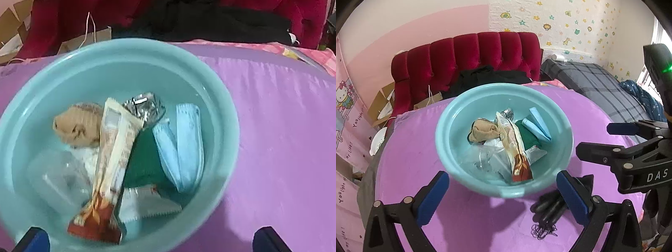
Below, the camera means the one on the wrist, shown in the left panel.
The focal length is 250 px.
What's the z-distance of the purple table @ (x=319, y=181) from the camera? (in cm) Around 25.8 centimetres
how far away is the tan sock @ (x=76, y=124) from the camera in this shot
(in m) Around 0.255 metres
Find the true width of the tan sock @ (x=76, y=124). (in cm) Around 5.5 centimetres
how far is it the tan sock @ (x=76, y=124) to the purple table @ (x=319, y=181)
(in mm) Around 295 millimetres
